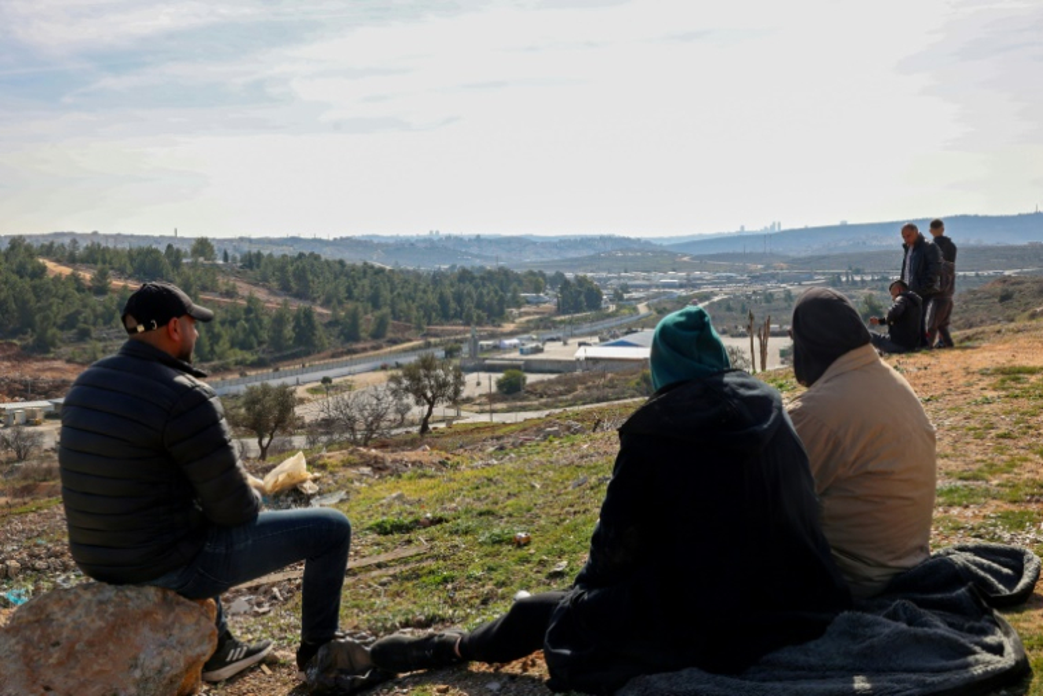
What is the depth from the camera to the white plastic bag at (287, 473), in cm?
610.5
